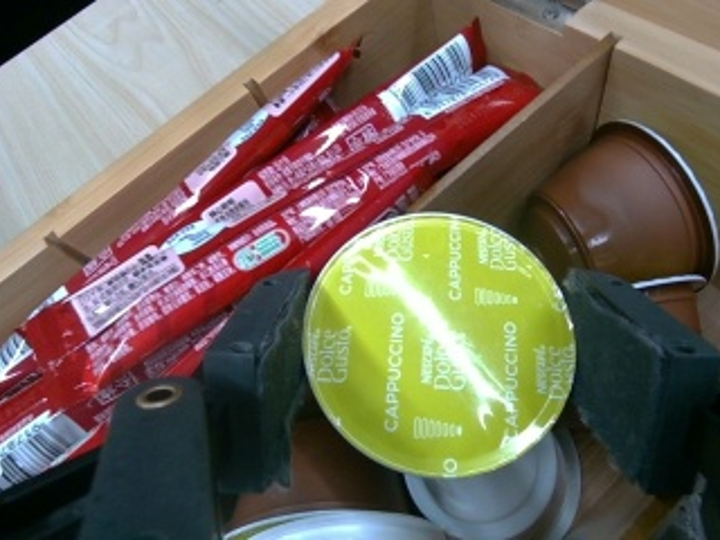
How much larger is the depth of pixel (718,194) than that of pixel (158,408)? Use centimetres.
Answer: around 5.2 cm
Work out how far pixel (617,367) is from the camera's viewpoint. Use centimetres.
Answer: around 7.3 cm
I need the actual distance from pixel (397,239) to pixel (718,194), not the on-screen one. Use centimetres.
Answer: around 8.8 cm
